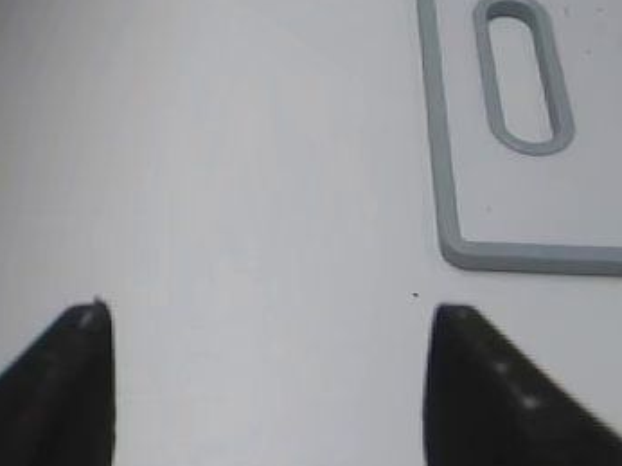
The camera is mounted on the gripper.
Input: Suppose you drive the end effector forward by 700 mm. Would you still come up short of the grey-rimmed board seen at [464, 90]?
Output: No
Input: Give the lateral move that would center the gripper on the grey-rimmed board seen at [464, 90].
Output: 10.3 cm to the right
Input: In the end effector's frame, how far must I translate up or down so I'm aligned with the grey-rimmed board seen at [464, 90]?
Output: 6.2 cm down
